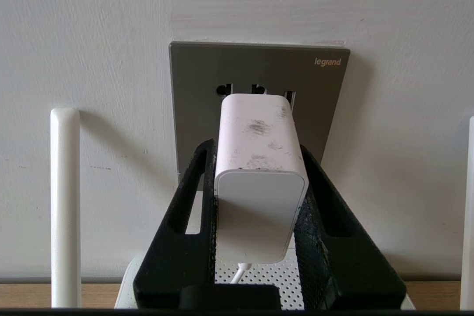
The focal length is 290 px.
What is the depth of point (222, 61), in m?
0.138
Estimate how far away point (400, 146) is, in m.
0.180
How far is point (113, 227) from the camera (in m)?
0.209
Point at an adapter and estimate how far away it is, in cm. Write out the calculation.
Pixel: (259, 176)
Edges: (214, 185), (308, 185)
Apparent size = 308 - 214 = 94 px
Physical size ≈ 3.1 cm
Distance from the camera = focal length * physical size / apparent size = 290 * 3.1 / 94 = 9.6 cm
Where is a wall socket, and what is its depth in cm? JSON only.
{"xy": [191, 88], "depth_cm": 14.5}
